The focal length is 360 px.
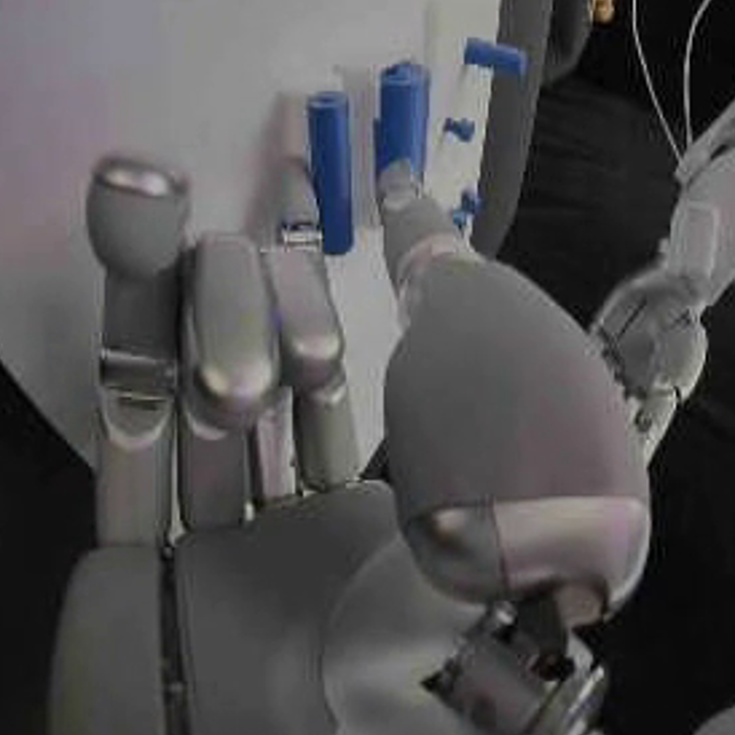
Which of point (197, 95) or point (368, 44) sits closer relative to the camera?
point (197, 95)

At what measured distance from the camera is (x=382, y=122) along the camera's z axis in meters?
0.139

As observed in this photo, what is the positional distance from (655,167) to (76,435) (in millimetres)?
2562

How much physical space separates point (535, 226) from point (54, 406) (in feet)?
4.763

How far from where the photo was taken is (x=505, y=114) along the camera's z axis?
398 millimetres

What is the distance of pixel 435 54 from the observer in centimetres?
17.9

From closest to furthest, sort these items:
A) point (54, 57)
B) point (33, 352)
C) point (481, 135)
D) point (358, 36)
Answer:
point (54, 57)
point (33, 352)
point (358, 36)
point (481, 135)

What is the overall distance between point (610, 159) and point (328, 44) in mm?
2160

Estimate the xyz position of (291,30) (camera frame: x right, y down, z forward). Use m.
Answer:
(-0.027, -0.095, 0.103)

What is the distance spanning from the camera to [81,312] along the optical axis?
0.086 m

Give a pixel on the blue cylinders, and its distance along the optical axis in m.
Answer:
(333, 167), 0.124 m

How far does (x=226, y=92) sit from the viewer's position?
9.5 cm

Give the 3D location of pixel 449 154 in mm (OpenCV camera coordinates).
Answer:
(65, -130, 253)

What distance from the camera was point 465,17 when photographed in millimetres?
196

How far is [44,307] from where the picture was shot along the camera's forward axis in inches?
2.95

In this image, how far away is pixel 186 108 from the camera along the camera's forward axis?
8.7cm

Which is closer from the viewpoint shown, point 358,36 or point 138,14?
point 138,14

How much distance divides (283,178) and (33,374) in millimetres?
106
